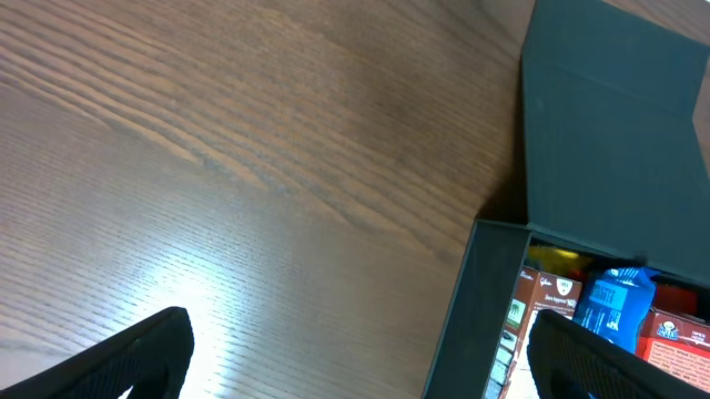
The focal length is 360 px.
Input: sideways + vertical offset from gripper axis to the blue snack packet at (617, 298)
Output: right 19.5 centimetres, down 11.2 centimetres
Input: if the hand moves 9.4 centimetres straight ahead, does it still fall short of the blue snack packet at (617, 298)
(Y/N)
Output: Y
